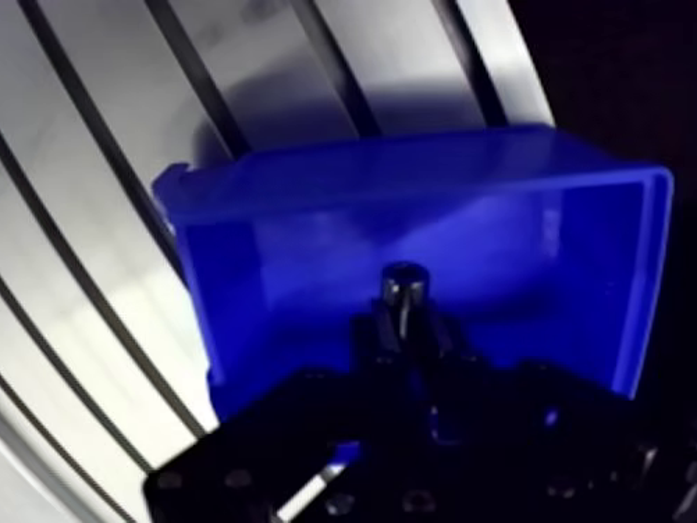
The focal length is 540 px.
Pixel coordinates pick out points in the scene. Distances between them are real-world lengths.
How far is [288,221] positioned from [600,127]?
114.3 cm

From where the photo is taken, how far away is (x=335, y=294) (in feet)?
0.790

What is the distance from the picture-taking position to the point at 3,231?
0.222 m

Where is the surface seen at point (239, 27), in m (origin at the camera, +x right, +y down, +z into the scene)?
(-0.041, -0.091, 0.190)

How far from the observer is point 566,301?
222 millimetres

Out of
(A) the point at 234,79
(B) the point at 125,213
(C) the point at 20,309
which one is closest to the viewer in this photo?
(A) the point at 234,79

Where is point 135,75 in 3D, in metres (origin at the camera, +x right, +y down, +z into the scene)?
(-0.085, -0.076, 0.196)

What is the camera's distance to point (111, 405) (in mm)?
267

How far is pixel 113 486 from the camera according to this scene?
11.70 inches

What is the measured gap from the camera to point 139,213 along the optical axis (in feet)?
0.729

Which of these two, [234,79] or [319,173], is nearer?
[319,173]

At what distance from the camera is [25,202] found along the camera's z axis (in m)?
0.217

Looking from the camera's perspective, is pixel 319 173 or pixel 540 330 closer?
pixel 319 173

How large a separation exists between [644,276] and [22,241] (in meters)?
0.266

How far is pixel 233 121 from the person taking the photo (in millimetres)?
212

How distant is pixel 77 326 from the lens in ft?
0.804

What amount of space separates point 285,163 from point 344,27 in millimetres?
59

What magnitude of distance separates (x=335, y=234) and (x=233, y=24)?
0.097 meters

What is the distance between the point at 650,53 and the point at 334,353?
122.3 cm

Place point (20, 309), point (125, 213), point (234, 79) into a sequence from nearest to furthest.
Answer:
point (234, 79), point (125, 213), point (20, 309)

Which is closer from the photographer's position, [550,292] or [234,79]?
[234,79]

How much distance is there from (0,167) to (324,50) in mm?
158

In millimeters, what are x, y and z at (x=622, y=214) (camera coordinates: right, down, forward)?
(96, -16, 168)
